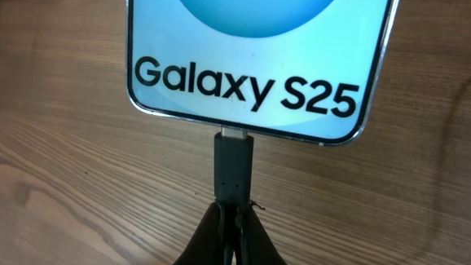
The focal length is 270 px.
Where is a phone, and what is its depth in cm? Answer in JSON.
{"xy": [256, 44], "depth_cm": 6.9}
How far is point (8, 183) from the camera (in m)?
0.494
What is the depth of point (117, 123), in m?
0.389
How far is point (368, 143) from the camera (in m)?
0.252
